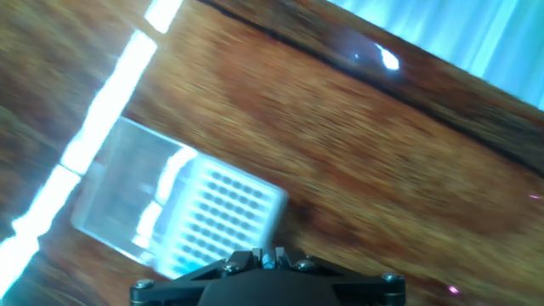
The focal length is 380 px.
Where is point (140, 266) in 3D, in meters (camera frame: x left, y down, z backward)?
(0.144, 0.126, -0.416)

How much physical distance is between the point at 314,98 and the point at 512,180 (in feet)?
0.74

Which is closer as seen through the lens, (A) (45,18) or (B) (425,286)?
(B) (425,286)

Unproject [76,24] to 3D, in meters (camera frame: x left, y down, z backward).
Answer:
(0.223, -0.140, -0.432)

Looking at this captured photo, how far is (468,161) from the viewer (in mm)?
409

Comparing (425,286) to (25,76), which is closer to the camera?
(425,286)

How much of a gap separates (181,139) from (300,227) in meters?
0.16

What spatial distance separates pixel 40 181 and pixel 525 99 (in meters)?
0.53

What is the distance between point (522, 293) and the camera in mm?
398

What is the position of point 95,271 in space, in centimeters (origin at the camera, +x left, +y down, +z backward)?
(19.4, 13.2, -41.7)

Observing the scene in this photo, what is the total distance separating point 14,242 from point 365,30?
449 millimetres

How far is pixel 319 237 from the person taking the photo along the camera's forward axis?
0.41 meters

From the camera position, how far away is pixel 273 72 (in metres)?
0.42

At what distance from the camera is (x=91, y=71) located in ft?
1.41

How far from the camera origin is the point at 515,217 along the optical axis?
40.3 centimetres

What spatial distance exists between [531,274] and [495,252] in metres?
0.04

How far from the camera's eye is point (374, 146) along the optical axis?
1.355 feet

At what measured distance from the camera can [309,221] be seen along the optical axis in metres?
0.41

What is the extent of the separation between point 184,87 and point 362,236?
0.25 meters

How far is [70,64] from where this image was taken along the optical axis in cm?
43.0
